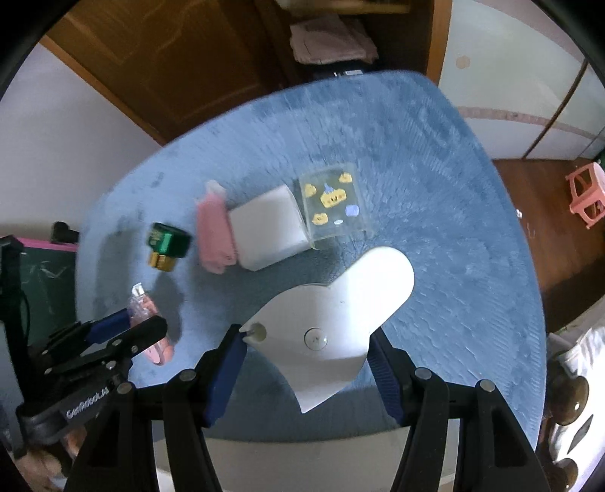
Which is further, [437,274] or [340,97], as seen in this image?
[340,97]

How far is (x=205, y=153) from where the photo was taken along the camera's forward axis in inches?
9.73

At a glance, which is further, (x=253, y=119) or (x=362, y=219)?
(x=253, y=119)

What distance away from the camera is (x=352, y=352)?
0.090m

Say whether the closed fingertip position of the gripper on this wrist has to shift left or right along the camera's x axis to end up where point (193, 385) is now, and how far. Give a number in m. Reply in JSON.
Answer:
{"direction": "left", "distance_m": 0.039}

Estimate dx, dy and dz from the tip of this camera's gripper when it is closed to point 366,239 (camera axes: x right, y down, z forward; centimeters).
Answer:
(4.9, -5.9, 5.7)

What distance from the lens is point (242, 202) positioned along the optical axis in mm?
219

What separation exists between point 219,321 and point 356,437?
162 mm

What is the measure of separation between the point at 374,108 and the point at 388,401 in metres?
0.266

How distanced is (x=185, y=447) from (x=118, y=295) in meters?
0.307

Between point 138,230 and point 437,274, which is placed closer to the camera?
point 437,274

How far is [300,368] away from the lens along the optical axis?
0.303 feet

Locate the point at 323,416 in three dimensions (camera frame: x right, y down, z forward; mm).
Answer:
(15, 125, 167)

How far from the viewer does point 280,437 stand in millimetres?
170

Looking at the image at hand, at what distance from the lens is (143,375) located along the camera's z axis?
21.4cm

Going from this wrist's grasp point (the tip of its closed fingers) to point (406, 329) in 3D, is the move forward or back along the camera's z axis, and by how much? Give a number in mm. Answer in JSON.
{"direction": "forward", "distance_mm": 38}

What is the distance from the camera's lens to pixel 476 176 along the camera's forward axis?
0.171 metres

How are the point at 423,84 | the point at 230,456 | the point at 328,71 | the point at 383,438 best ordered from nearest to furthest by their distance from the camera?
the point at 383,438 < the point at 230,456 < the point at 423,84 < the point at 328,71

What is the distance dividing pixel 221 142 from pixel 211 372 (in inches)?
10.49

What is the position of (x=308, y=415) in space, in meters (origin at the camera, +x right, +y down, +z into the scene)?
(0.002, 0.126, 0.170)

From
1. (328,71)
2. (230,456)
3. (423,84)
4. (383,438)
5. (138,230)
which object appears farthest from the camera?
(328,71)

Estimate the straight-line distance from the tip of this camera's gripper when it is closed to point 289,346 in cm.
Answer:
3.7

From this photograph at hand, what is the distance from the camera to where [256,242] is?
0.580ft

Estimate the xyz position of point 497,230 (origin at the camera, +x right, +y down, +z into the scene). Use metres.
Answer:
(0.175, -0.034, 0.159)

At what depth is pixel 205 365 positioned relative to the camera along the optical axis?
3.05 inches

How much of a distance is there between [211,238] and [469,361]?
0.232m

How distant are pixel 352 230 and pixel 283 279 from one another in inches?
2.83
